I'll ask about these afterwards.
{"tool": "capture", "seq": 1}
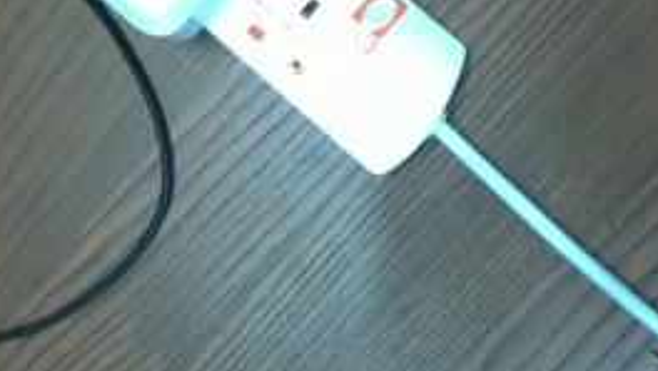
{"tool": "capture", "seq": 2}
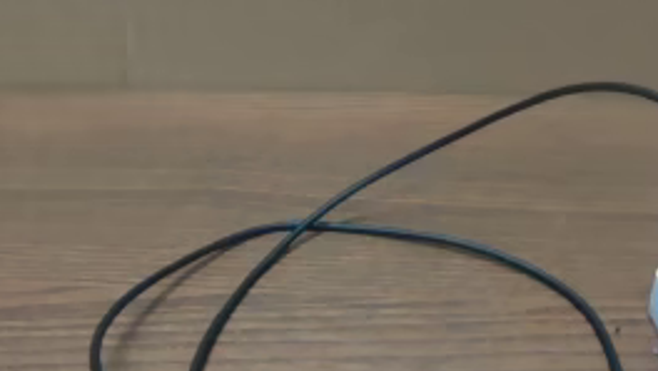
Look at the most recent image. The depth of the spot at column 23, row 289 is 41.7 centimetres.
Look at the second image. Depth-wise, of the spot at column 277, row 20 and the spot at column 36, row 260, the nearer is the spot at column 36, row 260.
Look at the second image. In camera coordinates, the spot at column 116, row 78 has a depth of 64.1 centimetres.
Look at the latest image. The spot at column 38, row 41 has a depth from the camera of 62.7 centimetres.
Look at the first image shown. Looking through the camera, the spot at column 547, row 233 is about 35.5 centimetres away.
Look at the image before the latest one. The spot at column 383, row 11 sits 33.4 centimetres from the camera.
